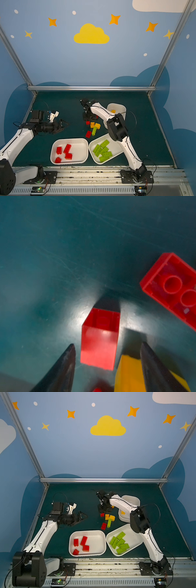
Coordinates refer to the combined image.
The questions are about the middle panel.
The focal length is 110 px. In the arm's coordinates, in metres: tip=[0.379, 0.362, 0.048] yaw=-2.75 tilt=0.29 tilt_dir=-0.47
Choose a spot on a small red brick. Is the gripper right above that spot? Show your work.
Small red brick: at (100, 343)
Going straight down, the gripper lands at: (104, 349)
Gap right in the image ≈ -0.003 m
Gap up in the image ≈ 0.006 m
Image right, in the arm's axes = (cos(yaw), sin(yaw)) = (cos(-2.75), sin(-2.75)) = (-0.924, -0.382)
Image up, in the arm's axes = (-sin(yaw), cos(yaw)) = (0.382, -0.924)
Move = gap right × image right + gap up × image up = -0.003 × (-0.924, -0.382) + 0.006 × (0.382, -0.924) = (0.005, -0.004) m
Goal = tip + move = (0.379, 0.362) + (0.005, -0.004) = (0.384, 0.358) m
Length of the move = √(0.005² + (-0.004)²) = 0.006 m
Lined up (within 0.02 m)? 0.006 < 0.02, so yes
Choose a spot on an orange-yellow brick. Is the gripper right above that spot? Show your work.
Orange-yellow brick: at (128, 372)
Going straight down, the gripper lands at: (104, 349)
Gap right in the image ≈ 0.021 m
Gap up in the image ≈ -0.030 m
Image right, in the arm's axes = (cos(yaw), sin(yaw)) = (cos(-2.75), sin(-2.75)) = (-0.924, -0.382)
Image up, in the arm's axes = (-sin(yaw), cos(yaw)) = (0.382, -0.924)
Move = gap right × image right + gap up × image up = 0.021 × (-0.924, -0.382) + (-0.030) × (0.382, -0.924) = (-0.031, 0.020) m
Goal = tip + move = (0.379, 0.362) + (-0.031, 0.020) = (0.348, 0.382) m
Length of the move = √((-0.031)² + 0.020²) = 0.037 m
Lined up (within 0.02 m)? 0.037 ≥ 0.02, so no
